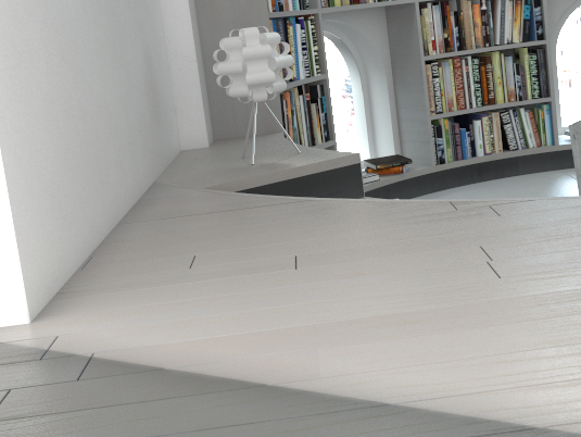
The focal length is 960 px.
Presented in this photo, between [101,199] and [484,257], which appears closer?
[484,257]

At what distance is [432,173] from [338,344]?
4855 millimetres

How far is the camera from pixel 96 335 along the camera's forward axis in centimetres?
181

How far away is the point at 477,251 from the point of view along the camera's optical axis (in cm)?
203

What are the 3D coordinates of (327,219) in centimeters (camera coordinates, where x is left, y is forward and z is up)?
(-10, 256, 0)

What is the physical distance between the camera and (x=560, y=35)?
30.5m

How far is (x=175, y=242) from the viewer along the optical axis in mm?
2513

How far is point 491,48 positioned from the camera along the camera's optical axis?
6361 millimetres

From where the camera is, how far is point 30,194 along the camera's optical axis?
205 centimetres

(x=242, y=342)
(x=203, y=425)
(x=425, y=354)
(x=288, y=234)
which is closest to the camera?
(x=203, y=425)

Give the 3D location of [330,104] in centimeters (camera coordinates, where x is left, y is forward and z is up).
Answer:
(-24, 563, 67)

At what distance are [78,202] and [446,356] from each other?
128cm

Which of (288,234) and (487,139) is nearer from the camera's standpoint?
(288,234)

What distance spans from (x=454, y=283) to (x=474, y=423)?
0.63 meters

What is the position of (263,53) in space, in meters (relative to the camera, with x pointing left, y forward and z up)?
(0.10, 3.65, 0.63)

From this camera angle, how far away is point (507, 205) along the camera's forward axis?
2426mm

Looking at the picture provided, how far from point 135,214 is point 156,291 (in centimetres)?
98

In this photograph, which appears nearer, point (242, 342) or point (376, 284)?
point (242, 342)

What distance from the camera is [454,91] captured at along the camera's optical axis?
20.9 feet

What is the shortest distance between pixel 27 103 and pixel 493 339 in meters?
1.15

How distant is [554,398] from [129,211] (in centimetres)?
202

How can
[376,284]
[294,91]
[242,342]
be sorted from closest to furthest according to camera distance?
[242,342]
[376,284]
[294,91]

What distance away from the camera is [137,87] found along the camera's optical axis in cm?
350
